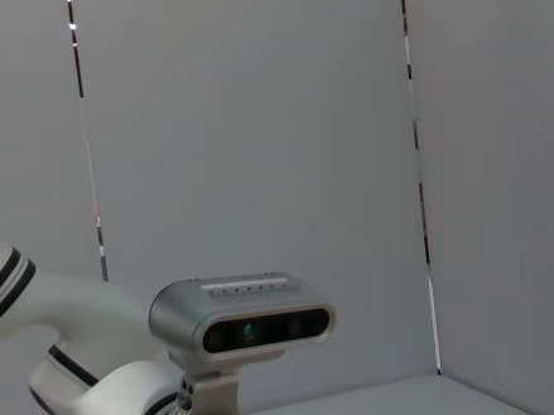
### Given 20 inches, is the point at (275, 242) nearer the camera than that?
no

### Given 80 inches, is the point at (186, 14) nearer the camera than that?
yes

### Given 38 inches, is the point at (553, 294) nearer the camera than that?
yes

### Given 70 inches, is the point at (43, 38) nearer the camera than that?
yes

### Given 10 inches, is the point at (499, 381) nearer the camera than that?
no

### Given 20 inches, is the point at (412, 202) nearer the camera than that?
no

